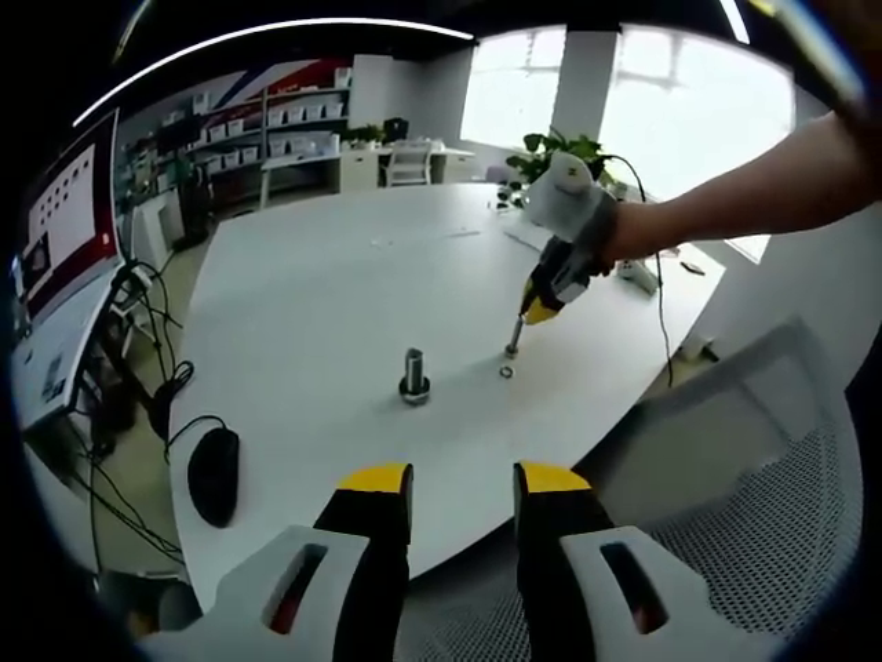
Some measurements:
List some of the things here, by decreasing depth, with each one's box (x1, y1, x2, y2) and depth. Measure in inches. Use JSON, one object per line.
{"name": "white storage bin", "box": [269, 138, 288, 157], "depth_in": 146.7}
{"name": "white storage bin", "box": [305, 105, 324, 121], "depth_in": 145.5}
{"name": "white storage bin", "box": [287, 106, 305, 124], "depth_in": 139.3}
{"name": "white storage bin", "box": [241, 146, 259, 164], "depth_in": 137.5}
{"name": "white cabinet", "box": [433, 153, 477, 183], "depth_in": 125.0}
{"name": "white chair", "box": [384, 141, 431, 188], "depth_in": 113.2}
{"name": "white cabinet", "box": [339, 150, 379, 193], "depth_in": 104.2}
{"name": "green potted plant", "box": [498, 127, 615, 208], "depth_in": 37.6}

